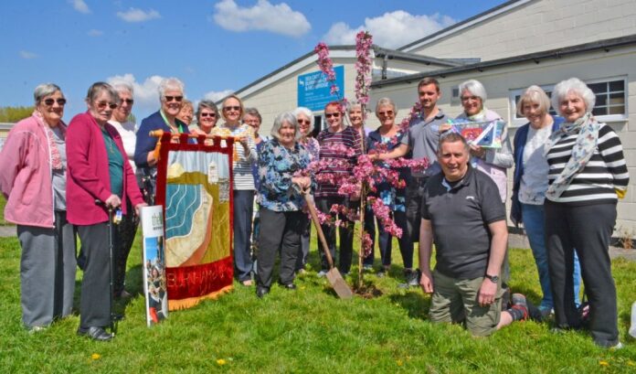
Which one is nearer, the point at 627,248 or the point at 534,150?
the point at 534,150

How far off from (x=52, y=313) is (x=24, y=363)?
76 cm

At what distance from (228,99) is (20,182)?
2.44 meters

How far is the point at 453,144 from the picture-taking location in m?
3.85

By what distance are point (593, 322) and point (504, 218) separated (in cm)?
109

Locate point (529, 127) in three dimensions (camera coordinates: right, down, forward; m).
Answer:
(2.04, -0.57, 4.51)

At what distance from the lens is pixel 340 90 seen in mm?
12484

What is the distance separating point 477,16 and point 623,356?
13.5 metres

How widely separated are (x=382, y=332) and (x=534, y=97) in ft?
8.24

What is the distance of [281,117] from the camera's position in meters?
5.05

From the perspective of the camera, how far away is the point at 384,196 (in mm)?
5785

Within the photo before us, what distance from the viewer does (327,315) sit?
4.44 m

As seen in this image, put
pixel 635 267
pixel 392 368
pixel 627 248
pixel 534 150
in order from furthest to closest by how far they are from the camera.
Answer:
pixel 627 248 → pixel 635 267 → pixel 534 150 → pixel 392 368

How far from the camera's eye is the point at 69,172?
3.73m

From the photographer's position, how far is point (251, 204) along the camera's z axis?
5.69 m

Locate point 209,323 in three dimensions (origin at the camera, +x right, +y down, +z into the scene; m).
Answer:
(-0.99, 1.25, 4.27)

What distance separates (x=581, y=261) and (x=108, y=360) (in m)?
3.75

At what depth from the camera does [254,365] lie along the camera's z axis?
3406 millimetres

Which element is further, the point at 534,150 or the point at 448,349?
the point at 534,150

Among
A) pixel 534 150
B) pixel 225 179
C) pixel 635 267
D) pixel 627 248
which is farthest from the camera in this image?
pixel 627 248

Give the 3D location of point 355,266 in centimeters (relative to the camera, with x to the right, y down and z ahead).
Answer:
(53, 111, 654)

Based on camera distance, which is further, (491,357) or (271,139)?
(271,139)

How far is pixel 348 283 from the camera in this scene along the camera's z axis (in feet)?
18.4
